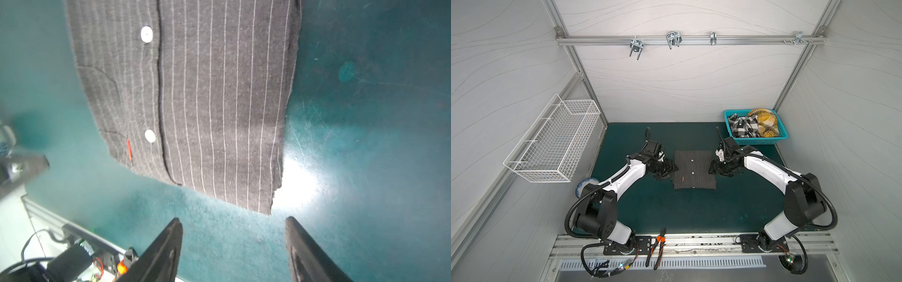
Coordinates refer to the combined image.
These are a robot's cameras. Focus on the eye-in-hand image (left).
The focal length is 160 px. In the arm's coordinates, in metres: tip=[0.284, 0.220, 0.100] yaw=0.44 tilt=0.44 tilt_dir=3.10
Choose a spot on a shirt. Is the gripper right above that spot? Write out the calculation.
Shirt: at (195, 97)
Going straight down, the gripper lands at: (253, 172)
Gap right in the picture ≈ -0.053 m
Gap up in the picture ≈ 0.067 m
Picture right, in the arm's axes = (cos(yaw), sin(yaw)) = (cos(0.44), sin(0.44)) = (0.905, 0.426)
Picture up, in the arm's axes = (-sin(yaw), cos(yaw)) = (-0.426, 0.905)
Move = gap right * picture right + gap up * picture up = -0.053 * (0.905, 0.426) + 0.067 * (-0.426, 0.905) = (-0.077, 0.038) m
Goal = tip + move = (0.284, 0.220) + (-0.077, 0.038) = (0.207, 0.258) m
Length of the move = sqrt((-0.077)^2 + 0.038^2) = 0.086 m
Lined up (within 0.02 m)? 0.086 >= 0.02, so no
